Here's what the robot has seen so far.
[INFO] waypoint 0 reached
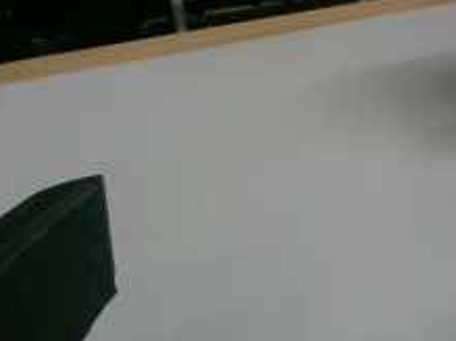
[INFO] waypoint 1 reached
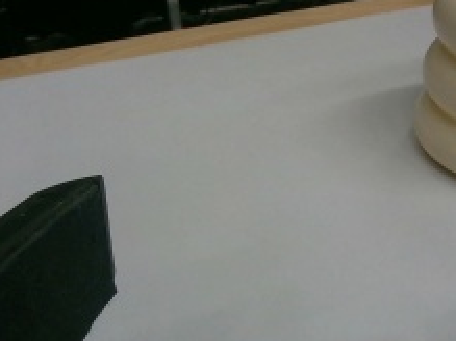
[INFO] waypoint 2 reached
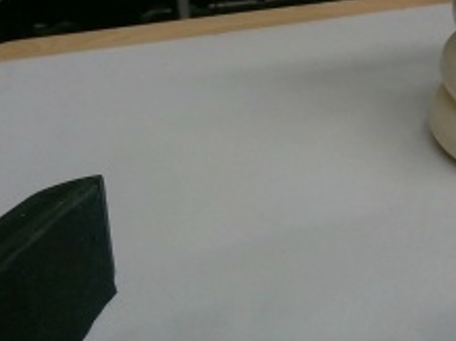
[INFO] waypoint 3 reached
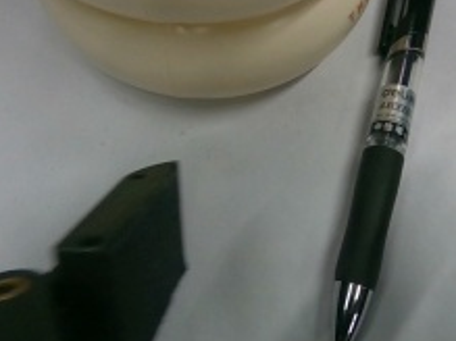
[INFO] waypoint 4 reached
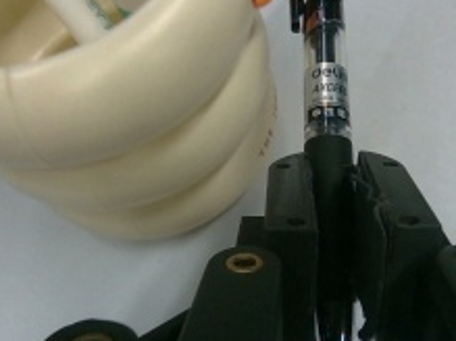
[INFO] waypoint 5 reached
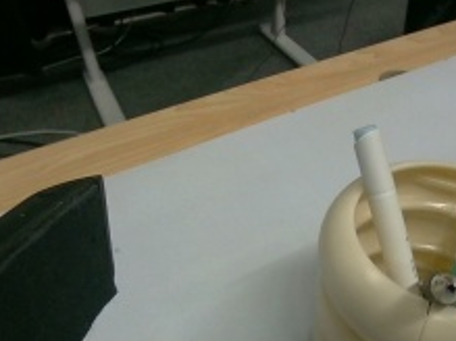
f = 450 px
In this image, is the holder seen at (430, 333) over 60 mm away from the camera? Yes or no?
Yes
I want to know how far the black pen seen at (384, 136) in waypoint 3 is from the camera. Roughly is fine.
Estimated at 122 mm.
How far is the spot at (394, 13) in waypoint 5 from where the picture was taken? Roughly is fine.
It's about 2079 mm away.
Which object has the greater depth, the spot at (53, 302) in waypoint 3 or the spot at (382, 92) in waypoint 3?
That's the spot at (382, 92) in waypoint 3.
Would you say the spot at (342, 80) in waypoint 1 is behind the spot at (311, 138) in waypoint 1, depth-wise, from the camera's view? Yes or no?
Yes
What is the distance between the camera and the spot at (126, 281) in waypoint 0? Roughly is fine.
Roughly 218 mm from the viewpoint.
